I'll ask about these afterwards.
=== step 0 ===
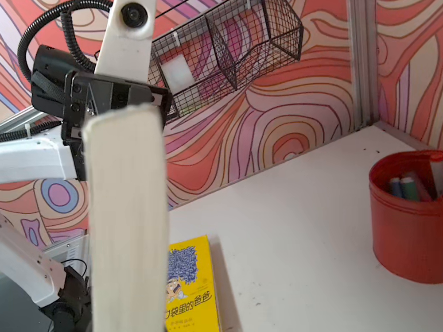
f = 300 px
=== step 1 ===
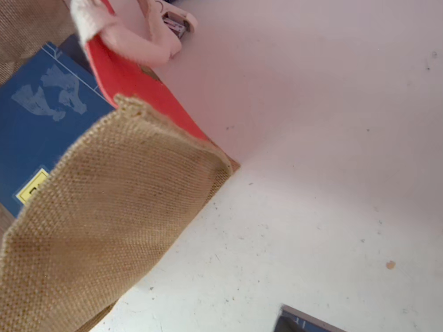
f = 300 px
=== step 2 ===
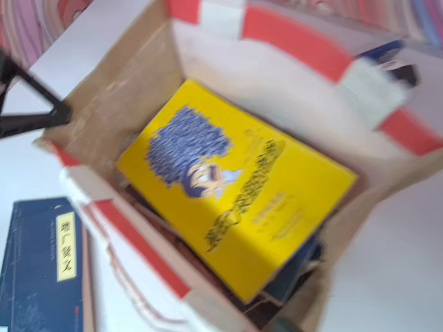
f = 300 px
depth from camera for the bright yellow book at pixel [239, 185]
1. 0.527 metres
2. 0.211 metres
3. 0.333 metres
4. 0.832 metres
3
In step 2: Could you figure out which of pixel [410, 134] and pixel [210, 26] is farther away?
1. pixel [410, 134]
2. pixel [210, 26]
2
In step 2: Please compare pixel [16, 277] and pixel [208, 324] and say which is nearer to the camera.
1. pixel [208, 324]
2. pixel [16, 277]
1
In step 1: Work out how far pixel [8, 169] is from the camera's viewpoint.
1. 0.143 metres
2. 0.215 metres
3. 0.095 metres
2
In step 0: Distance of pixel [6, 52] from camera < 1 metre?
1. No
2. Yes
2
